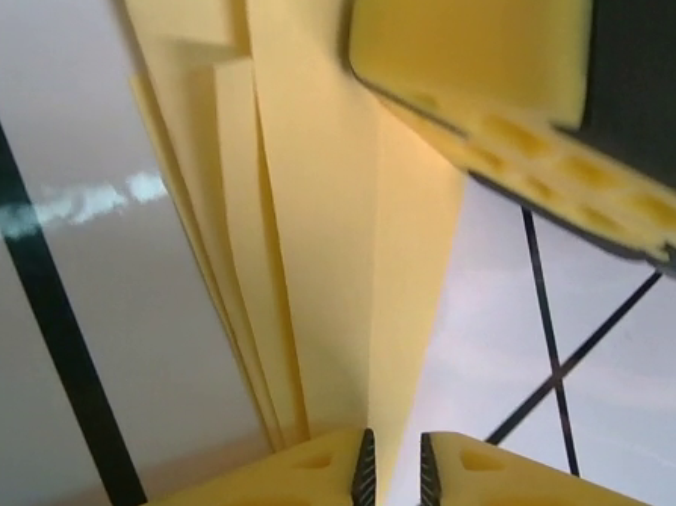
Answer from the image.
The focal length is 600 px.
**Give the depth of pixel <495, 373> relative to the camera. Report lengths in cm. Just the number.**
13.0

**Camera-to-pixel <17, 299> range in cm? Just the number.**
7.0

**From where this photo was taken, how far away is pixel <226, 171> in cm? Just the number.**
8.6

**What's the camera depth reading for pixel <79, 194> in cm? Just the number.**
7.4

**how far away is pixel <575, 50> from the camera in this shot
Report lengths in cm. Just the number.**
6.8

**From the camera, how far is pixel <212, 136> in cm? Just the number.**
8.4

